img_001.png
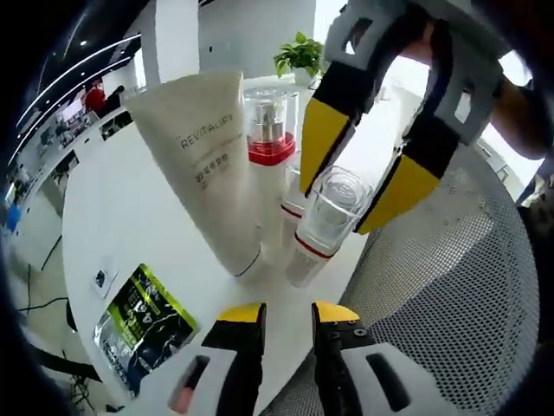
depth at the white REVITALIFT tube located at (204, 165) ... 7.7 cm.
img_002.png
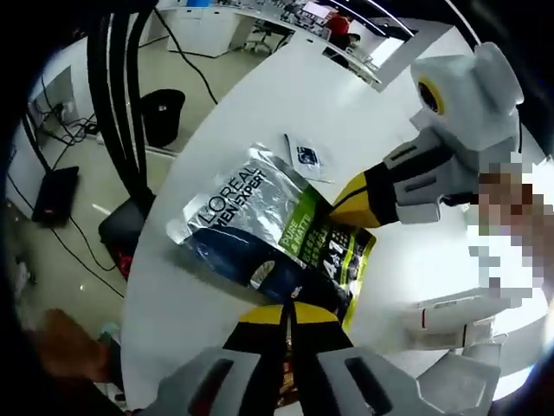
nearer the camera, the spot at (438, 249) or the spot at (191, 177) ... The spot at (191, 177).
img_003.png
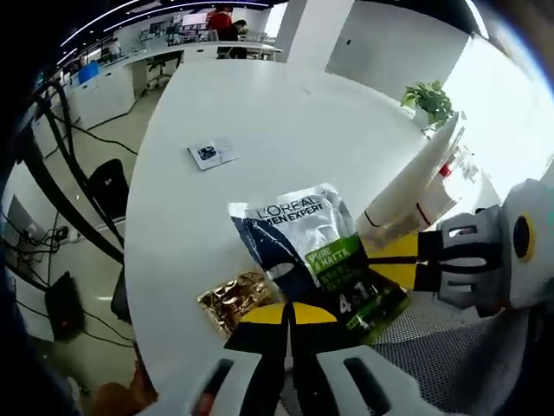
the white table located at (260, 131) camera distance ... 28.9 cm.
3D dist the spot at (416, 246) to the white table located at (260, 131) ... 28.6 cm.
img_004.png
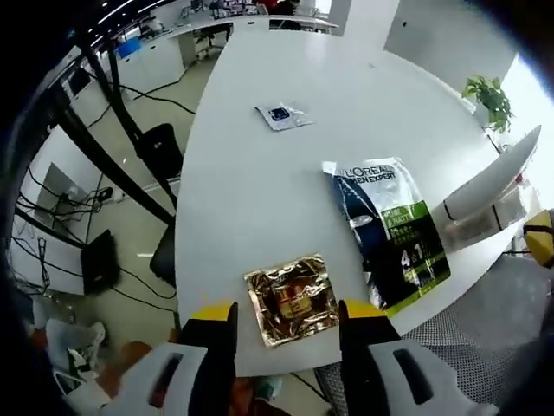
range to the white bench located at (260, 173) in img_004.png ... 17.2 cm.
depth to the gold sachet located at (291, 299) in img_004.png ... 13.1 cm.
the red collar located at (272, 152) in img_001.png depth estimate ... 12.0 cm.
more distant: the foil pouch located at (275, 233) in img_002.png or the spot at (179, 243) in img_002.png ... The foil pouch located at (275, 233) in img_002.png.
